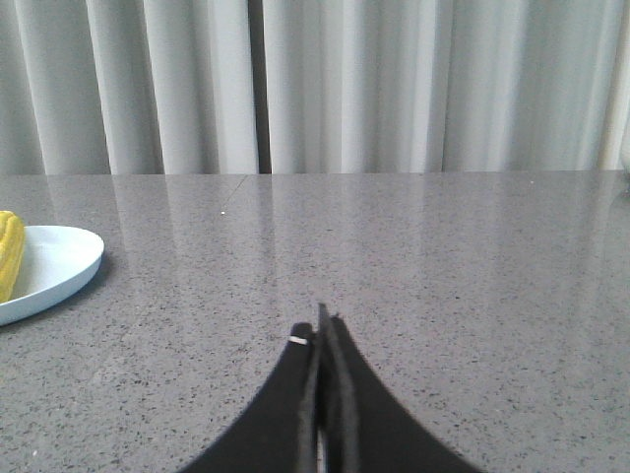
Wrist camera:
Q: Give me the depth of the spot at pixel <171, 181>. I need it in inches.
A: 29.0
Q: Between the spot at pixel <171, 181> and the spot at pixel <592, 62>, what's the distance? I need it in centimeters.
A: 64.0
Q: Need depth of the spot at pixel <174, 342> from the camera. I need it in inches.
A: 12.7
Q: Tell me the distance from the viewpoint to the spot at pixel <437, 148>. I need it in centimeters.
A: 75.2
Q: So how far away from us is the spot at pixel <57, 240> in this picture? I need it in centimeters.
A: 47.5
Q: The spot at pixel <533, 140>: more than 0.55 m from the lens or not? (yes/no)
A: Yes
